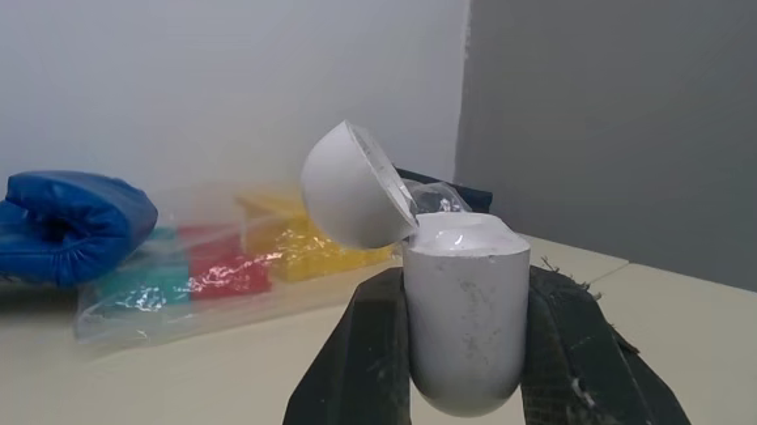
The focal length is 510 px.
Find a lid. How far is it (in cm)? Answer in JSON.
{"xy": [351, 185], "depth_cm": 7.8}
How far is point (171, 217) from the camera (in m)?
0.548
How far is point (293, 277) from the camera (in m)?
0.470
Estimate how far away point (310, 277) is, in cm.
48.3
